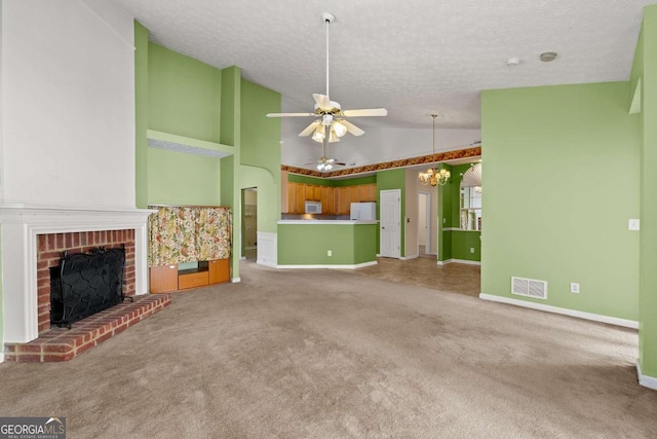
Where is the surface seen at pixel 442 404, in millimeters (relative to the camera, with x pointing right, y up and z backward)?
(719, -1161, -1901)

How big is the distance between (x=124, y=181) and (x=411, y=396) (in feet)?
12.3

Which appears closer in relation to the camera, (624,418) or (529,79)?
(624,418)

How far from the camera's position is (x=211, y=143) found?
4809 millimetres

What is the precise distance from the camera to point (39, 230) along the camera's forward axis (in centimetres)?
254

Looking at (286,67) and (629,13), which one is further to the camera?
(286,67)

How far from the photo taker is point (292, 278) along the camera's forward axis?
574 centimetres

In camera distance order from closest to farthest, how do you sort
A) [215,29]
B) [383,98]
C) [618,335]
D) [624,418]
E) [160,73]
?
[624,418] < [618,335] < [215,29] < [160,73] < [383,98]

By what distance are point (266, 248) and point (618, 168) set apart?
20.4 feet

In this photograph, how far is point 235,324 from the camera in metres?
3.28

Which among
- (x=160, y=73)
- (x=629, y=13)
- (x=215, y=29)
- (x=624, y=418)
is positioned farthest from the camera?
(x=160, y=73)

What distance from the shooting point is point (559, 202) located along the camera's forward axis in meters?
3.83

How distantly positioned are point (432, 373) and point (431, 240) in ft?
26.3

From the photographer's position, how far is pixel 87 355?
2.51m

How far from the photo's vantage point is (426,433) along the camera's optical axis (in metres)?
1.64

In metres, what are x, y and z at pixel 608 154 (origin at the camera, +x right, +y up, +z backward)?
(3.28, 0.76, -3.54)

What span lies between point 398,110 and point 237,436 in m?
6.00

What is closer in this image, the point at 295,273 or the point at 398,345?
the point at 398,345

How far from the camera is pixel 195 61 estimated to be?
484cm

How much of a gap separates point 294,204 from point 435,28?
6.81 m

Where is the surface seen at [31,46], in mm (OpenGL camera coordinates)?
(-2463, 1429, -2508)

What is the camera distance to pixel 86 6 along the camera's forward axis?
3051 millimetres

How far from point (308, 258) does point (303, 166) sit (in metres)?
3.76
